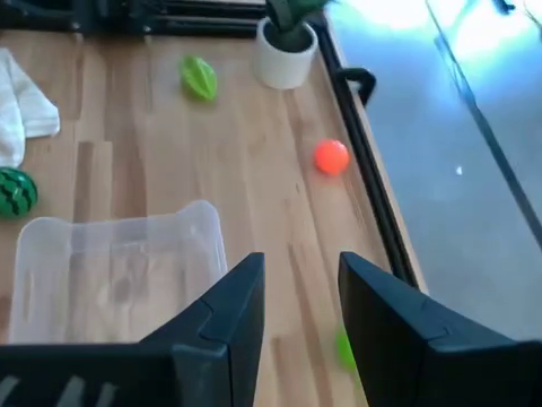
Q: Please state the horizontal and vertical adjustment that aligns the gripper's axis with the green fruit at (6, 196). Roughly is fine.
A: left by 12 in / down by 3 in
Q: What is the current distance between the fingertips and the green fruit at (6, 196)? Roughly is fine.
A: 17 in
